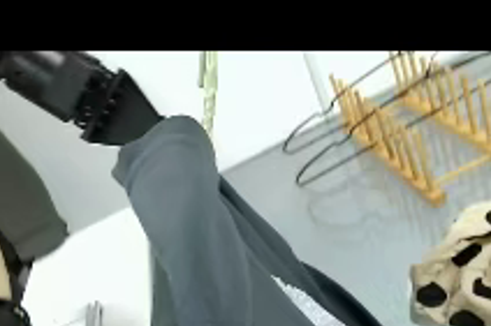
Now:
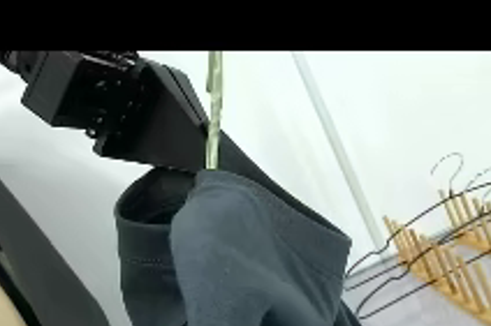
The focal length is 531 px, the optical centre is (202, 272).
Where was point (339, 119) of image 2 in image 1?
out of view
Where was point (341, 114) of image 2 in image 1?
out of view
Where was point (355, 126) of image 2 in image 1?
out of view
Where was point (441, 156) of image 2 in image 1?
out of view
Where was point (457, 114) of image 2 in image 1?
out of view
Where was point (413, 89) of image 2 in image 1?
out of view
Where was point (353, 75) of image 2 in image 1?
out of view
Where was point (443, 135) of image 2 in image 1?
out of view
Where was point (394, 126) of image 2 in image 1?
out of view
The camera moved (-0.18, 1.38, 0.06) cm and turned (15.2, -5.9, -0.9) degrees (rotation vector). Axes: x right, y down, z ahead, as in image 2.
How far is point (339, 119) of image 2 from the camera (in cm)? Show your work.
In image 1: out of view, so can't triangulate
Estimated depth: about 111.8 cm
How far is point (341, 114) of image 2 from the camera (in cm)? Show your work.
In image 1: out of view, so can't triangulate
Estimated depth: about 111.4 cm
